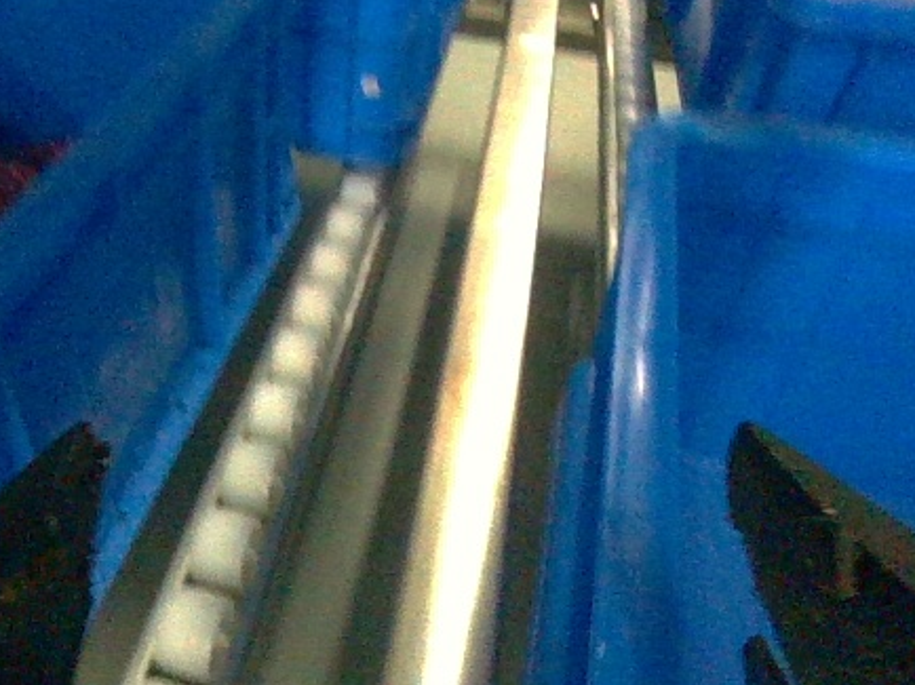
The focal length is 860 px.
Along where the gripper points, the separation between its tips and the grey rail at pixel 494,334 is 28 centimeters.
Lining my fingers up with the grey rail at pixel 494,334 takes a sideways move of 7 centimeters to the right.
